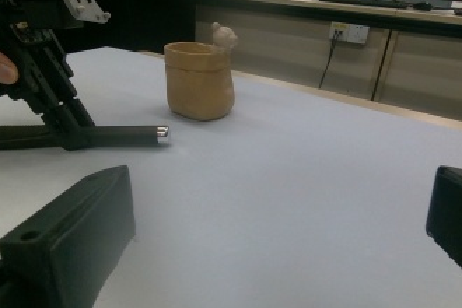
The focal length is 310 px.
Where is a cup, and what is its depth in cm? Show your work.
Location: (200, 95)
Opposite edges: (167, 82), (231, 78)
Apparent span = √((231 − 167)² + (82 − 78)²) = 64 px
Real span ≈ 7.6 cm
Distance = focal length × real span / apparent span = 310 × 7.6 / 64 = 36.8 cm
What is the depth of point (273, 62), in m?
1.62
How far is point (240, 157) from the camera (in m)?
0.30
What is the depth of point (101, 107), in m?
0.39
